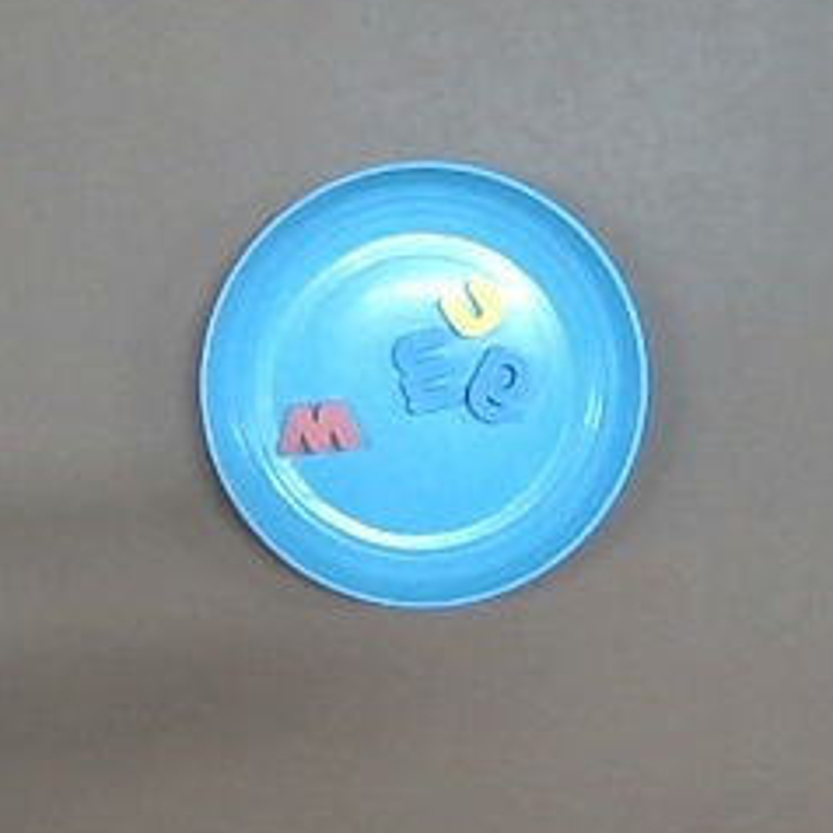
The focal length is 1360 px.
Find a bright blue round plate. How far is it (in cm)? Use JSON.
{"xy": [425, 355], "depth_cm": 61.4}
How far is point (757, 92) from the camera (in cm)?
60.8
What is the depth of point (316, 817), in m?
0.643
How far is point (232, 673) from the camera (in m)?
0.636
